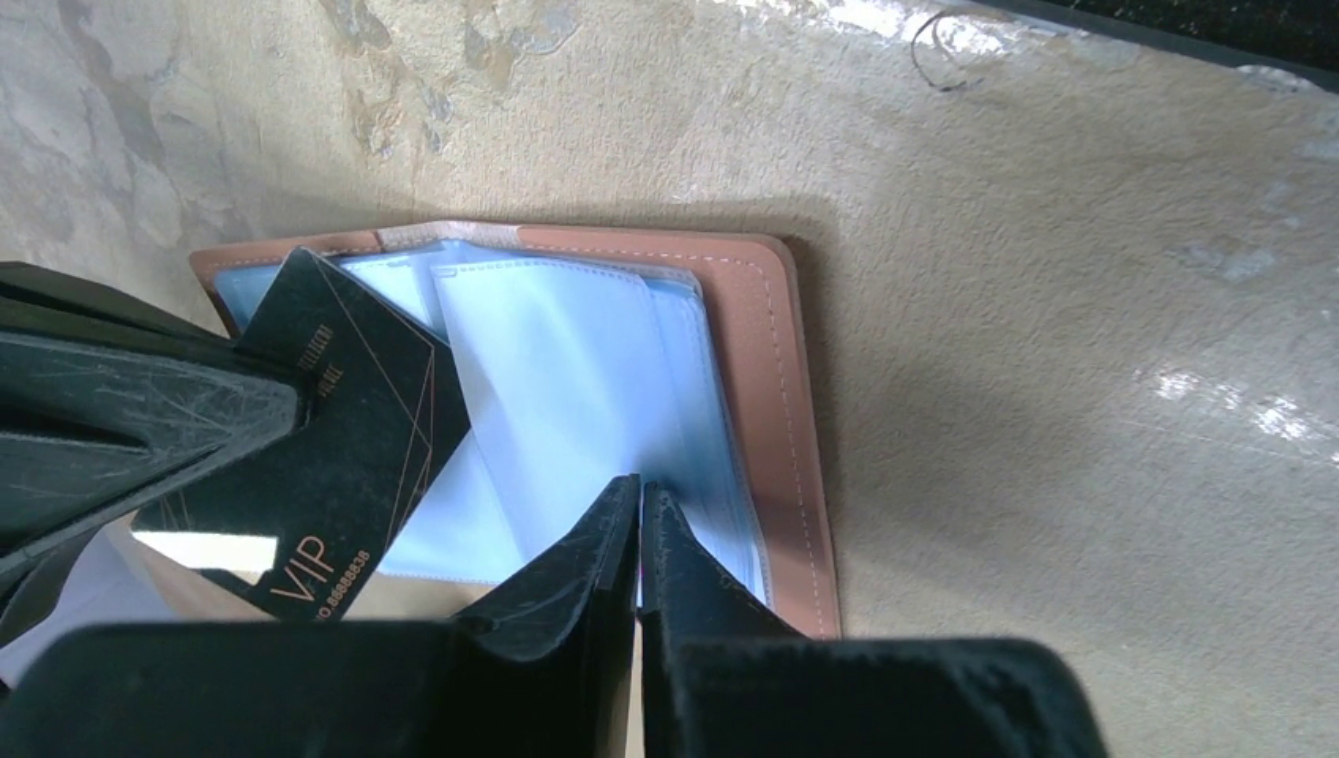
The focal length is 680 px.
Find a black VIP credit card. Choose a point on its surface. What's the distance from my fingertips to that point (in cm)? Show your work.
Where the fingertips would meet: at (643, 496), depth ~ 14.8 cm
Black VIP credit card: at (322, 493), depth ~ 15.8 cm
Ahead = object depth - fingertip depth = 15.8 - 14.8 = 1.0 cm
Right of the fingertips ~ -7.6 cm
Down from the fingertips ~ 0.1 cm
Straight-line distance = sqrt(ahead**2 + right**2 + down**2) = sqrt(1.0**2 + (-7.6)**2 + 0.1**2) = 7.7 cm
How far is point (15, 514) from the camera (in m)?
0.15
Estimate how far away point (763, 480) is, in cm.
13.2
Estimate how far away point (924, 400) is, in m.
0.11
